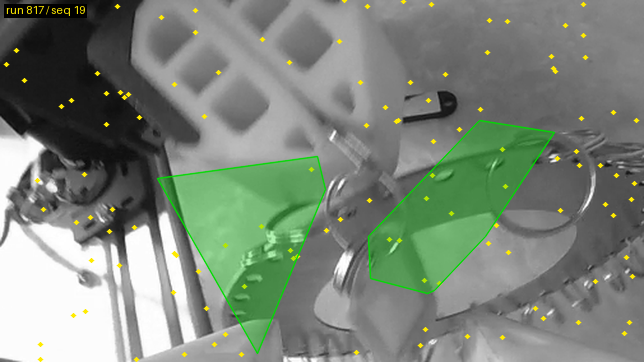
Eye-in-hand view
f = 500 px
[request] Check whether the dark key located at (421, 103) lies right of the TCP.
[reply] Yes.
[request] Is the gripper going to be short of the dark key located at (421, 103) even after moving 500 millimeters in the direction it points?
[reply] No.
